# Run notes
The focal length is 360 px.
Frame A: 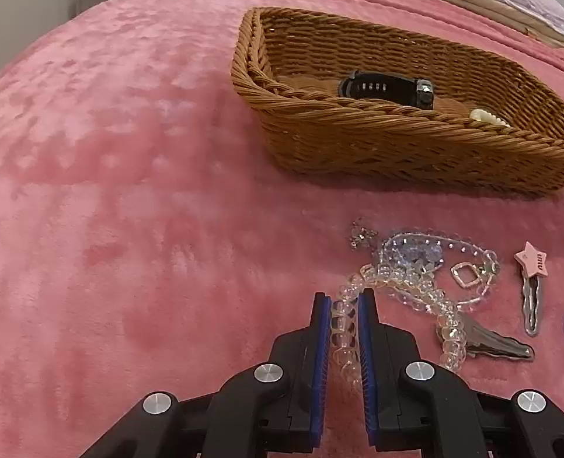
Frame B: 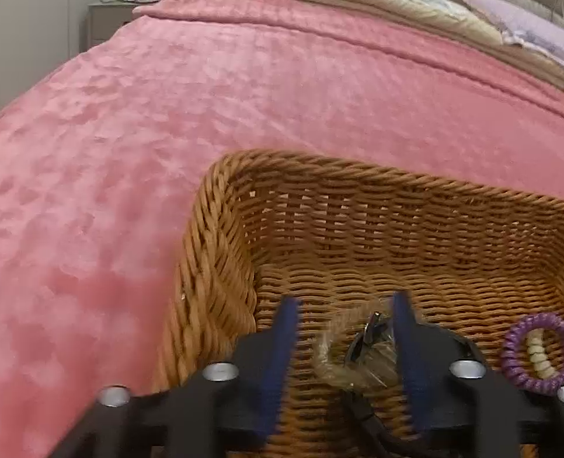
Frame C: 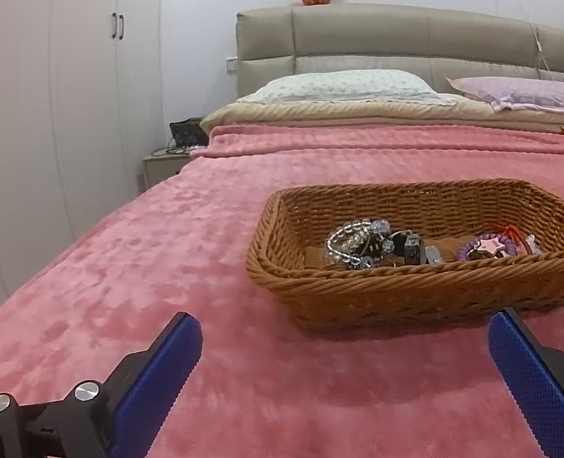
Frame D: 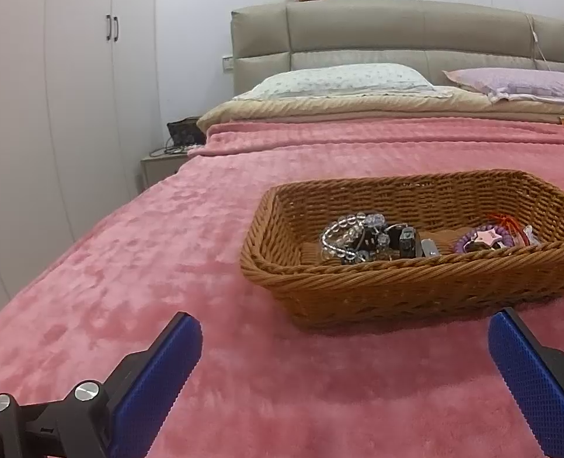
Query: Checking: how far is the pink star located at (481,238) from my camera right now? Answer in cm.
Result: 25.9 centimetres
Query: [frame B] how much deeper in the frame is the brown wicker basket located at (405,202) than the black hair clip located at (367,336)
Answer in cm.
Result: 5.7 centimetres
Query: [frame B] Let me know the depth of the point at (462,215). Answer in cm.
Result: 20.8 centimetres
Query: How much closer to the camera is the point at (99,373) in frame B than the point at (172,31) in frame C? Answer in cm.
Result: 164.8 centimetres
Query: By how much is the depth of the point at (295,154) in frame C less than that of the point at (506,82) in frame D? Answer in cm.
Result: 15.4 centimetres
